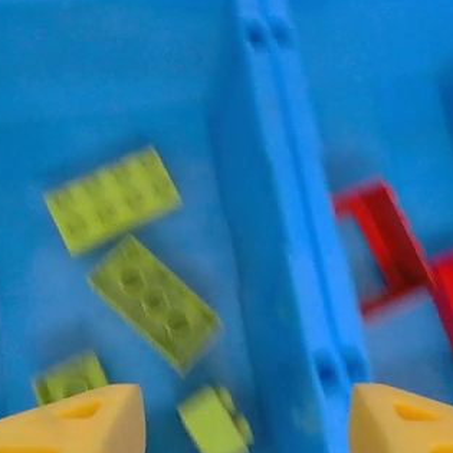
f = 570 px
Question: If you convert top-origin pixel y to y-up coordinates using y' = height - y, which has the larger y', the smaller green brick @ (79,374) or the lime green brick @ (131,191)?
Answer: the lime green brick

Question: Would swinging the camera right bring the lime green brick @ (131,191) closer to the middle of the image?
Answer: no

